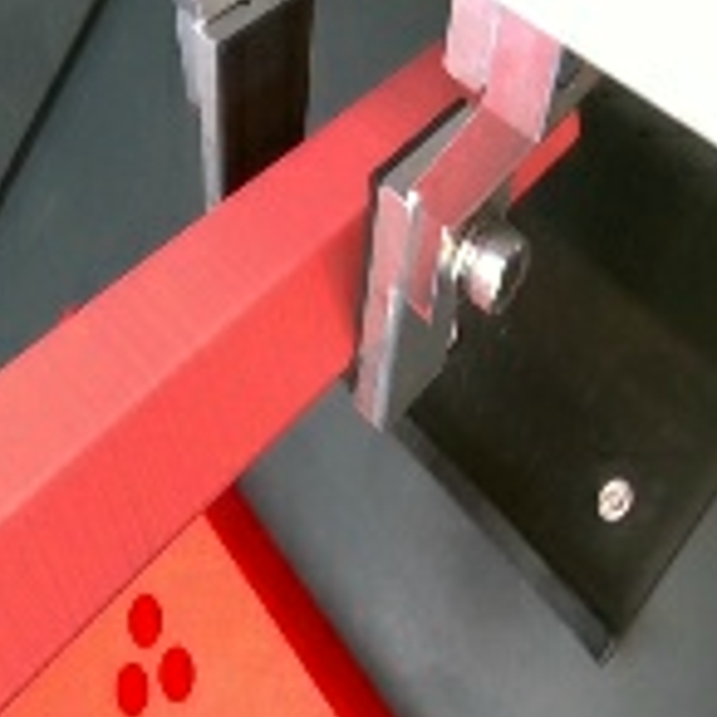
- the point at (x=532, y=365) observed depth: 0.288 m
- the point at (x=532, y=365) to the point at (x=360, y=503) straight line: 0.076 m
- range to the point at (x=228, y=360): 0.118 m
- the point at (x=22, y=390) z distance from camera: 0.106 m
